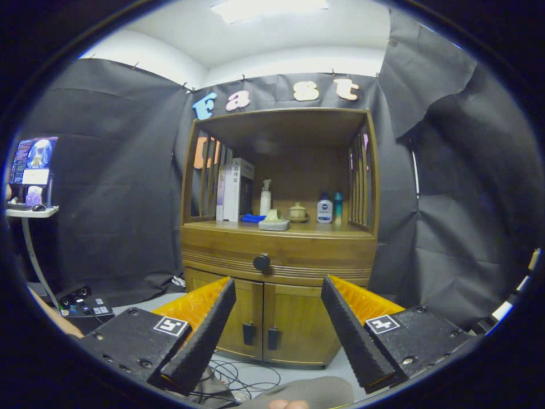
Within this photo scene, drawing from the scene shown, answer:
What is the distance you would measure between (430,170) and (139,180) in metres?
1.800

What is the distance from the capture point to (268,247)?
1.452 ft

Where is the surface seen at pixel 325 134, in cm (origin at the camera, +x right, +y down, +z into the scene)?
(19.1, -29.3, 60.3)

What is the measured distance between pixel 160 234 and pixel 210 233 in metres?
0.978

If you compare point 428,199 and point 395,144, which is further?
point 395,144

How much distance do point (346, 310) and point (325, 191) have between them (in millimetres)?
693

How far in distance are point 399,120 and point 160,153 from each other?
5.595 feet

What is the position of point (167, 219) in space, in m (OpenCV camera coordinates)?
(-0.806, 0.128, 1.235)

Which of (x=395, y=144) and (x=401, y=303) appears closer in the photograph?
(x=401, y=303)

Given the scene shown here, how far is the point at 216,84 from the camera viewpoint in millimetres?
1382

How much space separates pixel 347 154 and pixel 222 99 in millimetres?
1278

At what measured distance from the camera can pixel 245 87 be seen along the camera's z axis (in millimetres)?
1271

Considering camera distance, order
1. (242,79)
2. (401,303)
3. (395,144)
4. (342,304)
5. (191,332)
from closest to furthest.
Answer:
(191,332), (342,304), (401,303), (395,144), (242,79)

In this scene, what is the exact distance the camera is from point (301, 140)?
0.681 meters

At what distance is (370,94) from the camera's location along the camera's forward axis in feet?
3.186

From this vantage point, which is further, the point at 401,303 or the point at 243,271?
the point at 401,303

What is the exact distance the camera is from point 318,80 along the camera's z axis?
3.622 feet

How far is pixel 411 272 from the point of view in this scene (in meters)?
0.712

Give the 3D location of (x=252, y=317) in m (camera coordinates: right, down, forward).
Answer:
(-0.064, 0.386, 0.441)

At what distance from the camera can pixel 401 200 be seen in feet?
2.835

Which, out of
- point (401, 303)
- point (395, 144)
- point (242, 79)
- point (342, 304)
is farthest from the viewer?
point (242, 79)

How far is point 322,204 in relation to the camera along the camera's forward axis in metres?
0.727

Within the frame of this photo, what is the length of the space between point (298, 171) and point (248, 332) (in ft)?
2.443
